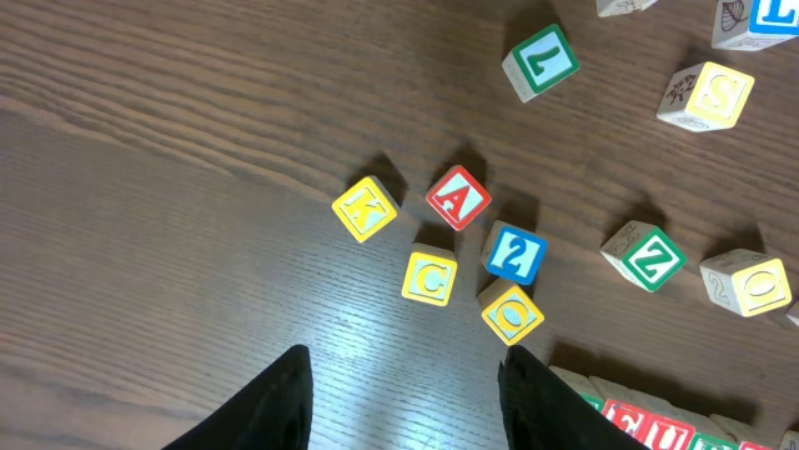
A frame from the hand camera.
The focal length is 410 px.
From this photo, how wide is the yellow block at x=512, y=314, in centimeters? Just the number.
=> 3.7
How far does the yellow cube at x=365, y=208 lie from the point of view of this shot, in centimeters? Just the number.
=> 24.7
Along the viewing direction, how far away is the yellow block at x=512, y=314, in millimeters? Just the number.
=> 253
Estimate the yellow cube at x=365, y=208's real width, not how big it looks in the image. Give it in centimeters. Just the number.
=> 3.3
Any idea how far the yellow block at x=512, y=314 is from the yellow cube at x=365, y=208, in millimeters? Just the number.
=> 113
